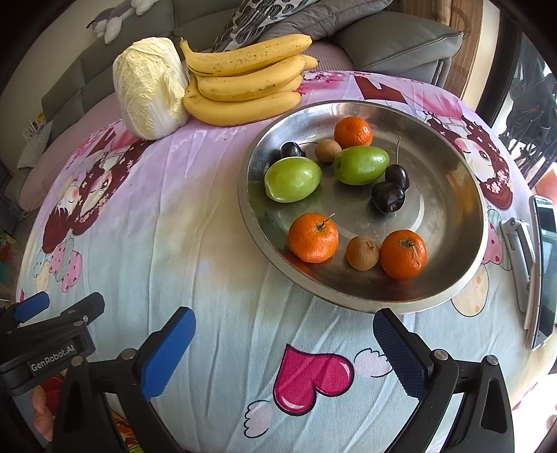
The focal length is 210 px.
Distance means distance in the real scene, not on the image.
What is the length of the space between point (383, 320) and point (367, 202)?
0.401 feet

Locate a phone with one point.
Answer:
(543, 264)

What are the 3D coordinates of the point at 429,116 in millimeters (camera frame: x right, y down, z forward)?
(231, -203, 232)

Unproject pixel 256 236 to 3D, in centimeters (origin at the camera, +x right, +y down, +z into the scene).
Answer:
(-1.8, -0.7, 14.6)

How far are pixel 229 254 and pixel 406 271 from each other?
5.44 inches

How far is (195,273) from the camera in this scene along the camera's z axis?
170mm

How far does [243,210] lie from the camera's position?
0.515 feet

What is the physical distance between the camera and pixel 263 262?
0.167 meters

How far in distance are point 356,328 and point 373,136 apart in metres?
0.213

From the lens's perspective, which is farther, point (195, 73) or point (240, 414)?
point (195, 73)

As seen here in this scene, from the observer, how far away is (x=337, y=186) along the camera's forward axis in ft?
0.636

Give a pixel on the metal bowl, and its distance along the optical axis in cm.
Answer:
(452, 168), 16.6 cm

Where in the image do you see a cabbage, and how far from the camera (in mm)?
(149, 86), 177 mm

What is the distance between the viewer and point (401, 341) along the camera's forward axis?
73 millimetres

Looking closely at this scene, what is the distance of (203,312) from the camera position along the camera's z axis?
154mm

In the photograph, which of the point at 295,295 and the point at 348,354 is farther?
the point at 295,295

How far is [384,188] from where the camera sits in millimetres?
162

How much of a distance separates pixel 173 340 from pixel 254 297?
0.082m

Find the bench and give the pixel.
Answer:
(209,272)

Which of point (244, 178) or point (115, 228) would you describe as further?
point (115, 228)

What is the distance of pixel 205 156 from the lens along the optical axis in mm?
233
